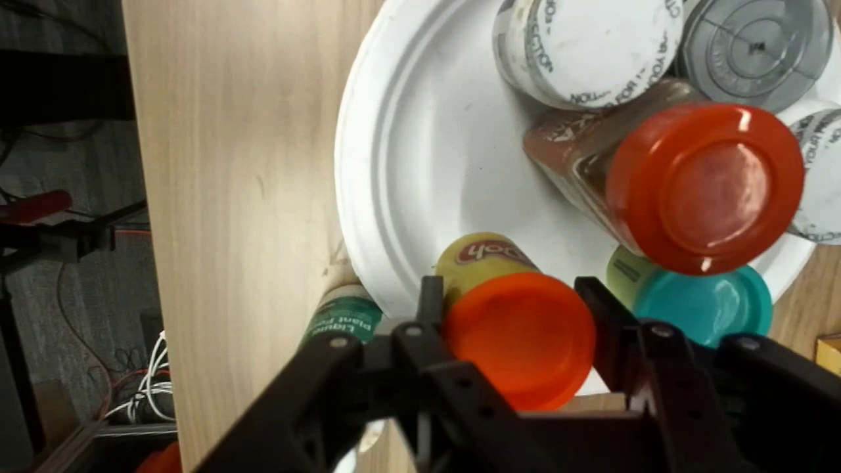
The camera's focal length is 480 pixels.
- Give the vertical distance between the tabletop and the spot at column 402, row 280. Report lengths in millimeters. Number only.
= 19
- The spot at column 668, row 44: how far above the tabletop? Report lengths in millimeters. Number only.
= 84
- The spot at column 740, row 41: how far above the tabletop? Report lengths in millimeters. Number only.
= 66
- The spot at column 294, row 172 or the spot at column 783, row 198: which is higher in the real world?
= spot at column 783, row 198
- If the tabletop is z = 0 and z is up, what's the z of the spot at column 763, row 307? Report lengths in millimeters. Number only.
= 60
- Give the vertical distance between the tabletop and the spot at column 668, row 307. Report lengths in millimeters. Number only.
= 56
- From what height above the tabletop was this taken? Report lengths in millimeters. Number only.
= 224
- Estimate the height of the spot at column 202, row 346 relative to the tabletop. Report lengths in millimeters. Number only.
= 0
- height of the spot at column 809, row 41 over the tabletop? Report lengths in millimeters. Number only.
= 66
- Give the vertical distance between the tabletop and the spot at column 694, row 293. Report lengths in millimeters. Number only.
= 56
